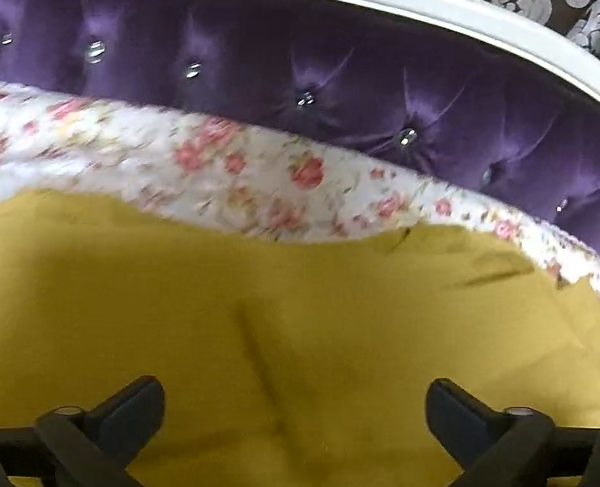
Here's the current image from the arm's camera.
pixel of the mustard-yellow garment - (186, 309)
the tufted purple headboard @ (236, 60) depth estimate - 37.8 centimeters
